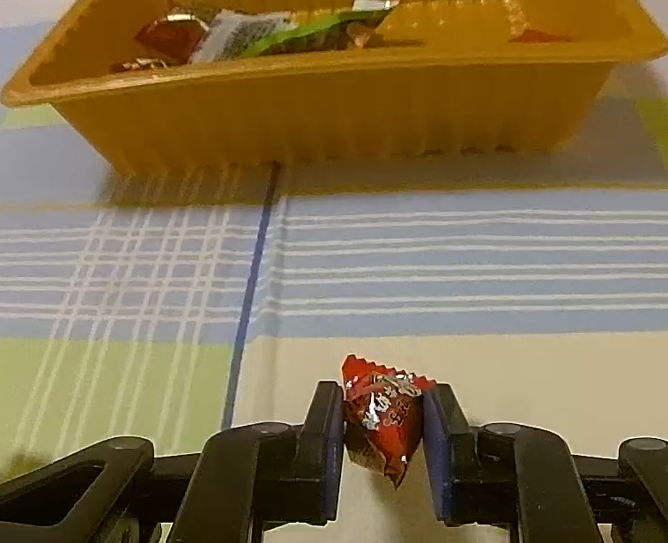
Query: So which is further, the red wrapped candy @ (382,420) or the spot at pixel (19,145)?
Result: spot at pixel (19,145)
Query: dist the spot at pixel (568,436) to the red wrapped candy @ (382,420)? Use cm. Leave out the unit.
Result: 8.3
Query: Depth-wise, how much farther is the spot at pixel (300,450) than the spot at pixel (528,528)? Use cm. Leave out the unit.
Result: 3.0
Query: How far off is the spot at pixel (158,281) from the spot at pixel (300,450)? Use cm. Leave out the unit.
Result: 16.9
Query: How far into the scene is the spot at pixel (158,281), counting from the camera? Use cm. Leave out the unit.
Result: 25.3
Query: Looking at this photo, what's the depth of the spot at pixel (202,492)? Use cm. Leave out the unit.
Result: 7.8
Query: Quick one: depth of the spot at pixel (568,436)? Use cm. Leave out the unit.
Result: 18.5
